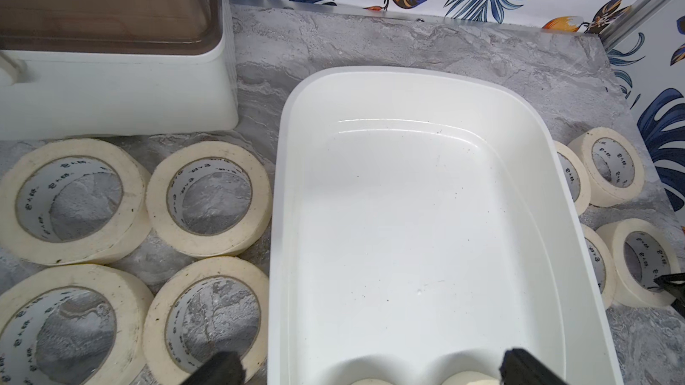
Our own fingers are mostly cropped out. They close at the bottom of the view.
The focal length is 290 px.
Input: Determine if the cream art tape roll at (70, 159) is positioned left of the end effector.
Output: Yes
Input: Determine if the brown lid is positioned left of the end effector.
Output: Yes
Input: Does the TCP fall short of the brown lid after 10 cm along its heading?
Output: Yes
